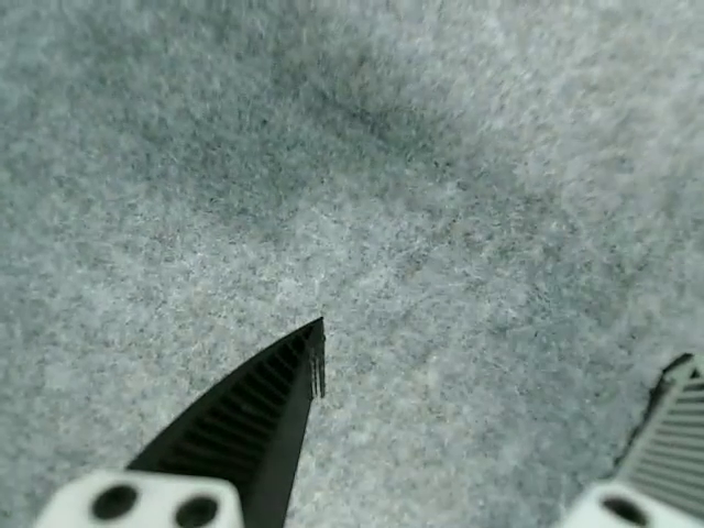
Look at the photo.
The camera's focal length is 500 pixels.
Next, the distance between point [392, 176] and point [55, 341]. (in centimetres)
Close to 11.2 centimetres.

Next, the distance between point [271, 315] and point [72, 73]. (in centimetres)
Close to 8.8 centimetres.

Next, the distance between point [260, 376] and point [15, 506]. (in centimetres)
Close to 11.3 centimetres.

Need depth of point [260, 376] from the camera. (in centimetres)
Point [260, 376] sits about 10.5 centimetres away.

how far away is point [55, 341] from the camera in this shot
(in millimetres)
Roughly 150 millimetres from the viewpoint.

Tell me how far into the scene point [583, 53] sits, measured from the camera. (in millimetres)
It's about 144 millimetres away.

